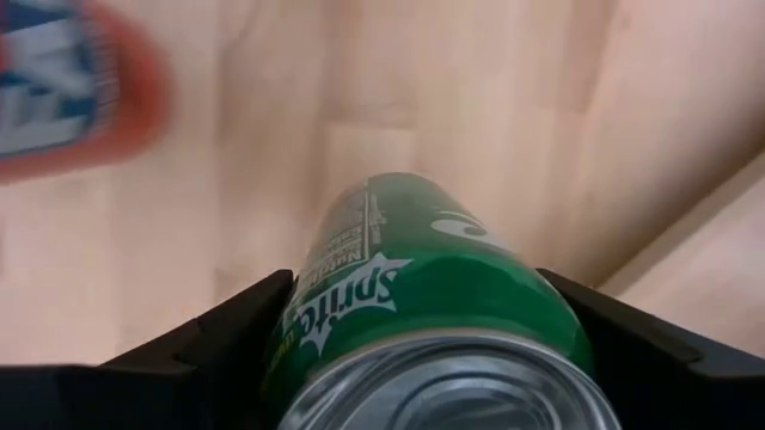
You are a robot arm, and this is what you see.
Distance from the fingertips to the can at 436,303: 0.049 metres.
